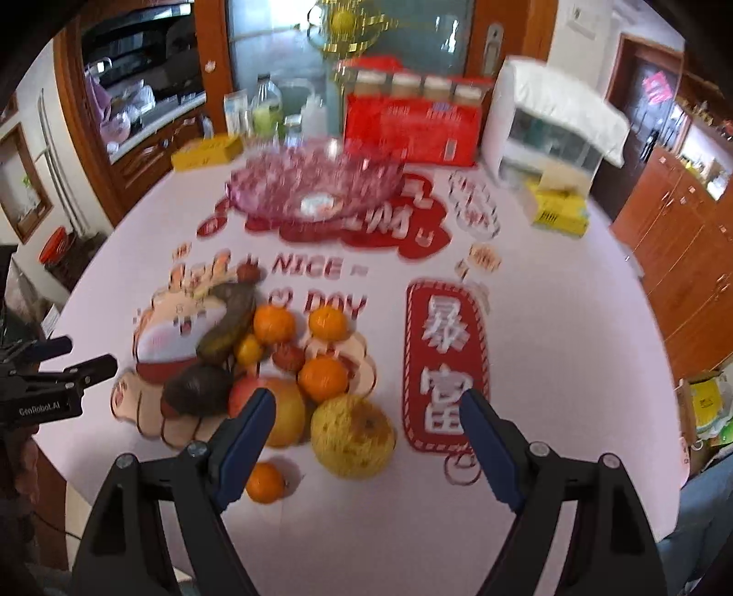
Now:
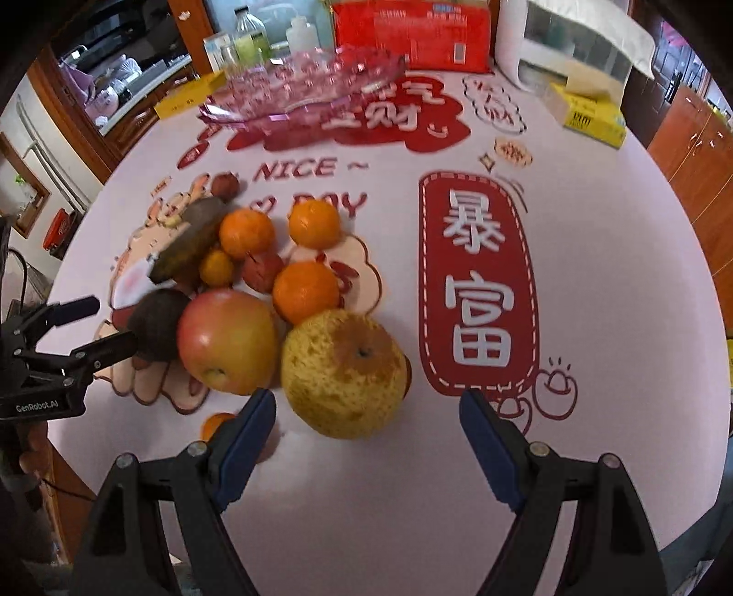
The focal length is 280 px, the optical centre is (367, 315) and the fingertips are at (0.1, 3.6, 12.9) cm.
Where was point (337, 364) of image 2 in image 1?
[354, 431]
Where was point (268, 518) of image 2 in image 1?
[282, 541]
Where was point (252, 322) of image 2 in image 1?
[289, 400]
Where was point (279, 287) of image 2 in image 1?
[305, 374]
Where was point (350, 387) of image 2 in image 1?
[362, 445]
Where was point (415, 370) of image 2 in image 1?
[399, 436]
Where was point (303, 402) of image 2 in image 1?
[330, 454]
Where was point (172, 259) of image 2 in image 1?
[218, 341]
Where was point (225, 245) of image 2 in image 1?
[259, 335]
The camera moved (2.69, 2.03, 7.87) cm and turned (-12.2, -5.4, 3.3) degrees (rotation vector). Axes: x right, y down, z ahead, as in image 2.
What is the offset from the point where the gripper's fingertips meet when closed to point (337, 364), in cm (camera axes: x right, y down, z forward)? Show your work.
Same point in image 1: (354, 431)
Lens distortion: small
Corrected for the turn = (354, 431) rotated by (12.2, 5.4, -3.3) degrees = (385, 366)
Parallax in x = 385 − 337 = 48 px
Pixels from centre = 385 − 367 = 18 px
Depth = (focal length × move right − pixels from centre × move ahead) ÷ parallax = (280 × 2.69 − 18 × 7.87) ÷ 48 = (753.2 − 141.66) ÷ 48 = 611.54 ÷ 48 = 12.7 cm
Right of the camera = (x − centre x) × depth ÷ focal length = (337 − 367) × 12.7 ÷ 280 = -1.4 cm
Down from the camera = (y − centre y) × depth ÷ focal length = (364 − 315) × 12.7 ÷ 280 = 2.2 cm
Offset = (right, down, depth) − fingertips = (-1.4, 2.2, 12.7) − (0.1, 3.6, 12.9) = (-1.5, -1.4, -0.2) cm
Would closing now pinch that exact spot? maybe
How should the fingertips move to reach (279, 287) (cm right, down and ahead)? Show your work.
Same point in image 1: (305, 374)
Lens distortion: small
Corrected for the turn = (305, 374) rotated by (12.2, 5.4, -3.3) degrees = (335, 316)
Parallax in x = 335 − 279 = 56 px
Pixels from centre = 335 − 367 = -32 px
Depth = (focal length × move right − pixels from centre × move ahead) ÷ parallax = (280 × 2.69 − (-32) × 7.87) ÷ 56 = (753.2 − (-251.84)) ÷ 56 = 1005.04 ÷ 56 = 17.9 cm
Right of the camera ≈ -5.8 cm
Down from the camera ≈ -1.9 cm
Offset = (right, down, depth) − fingertips = (-5.8, -1.9, 17.9) − (0.1, 3.6, 12.9) = (-5.9, -5.5, 5.0) cm
Would closing now pinch that exact spot? no
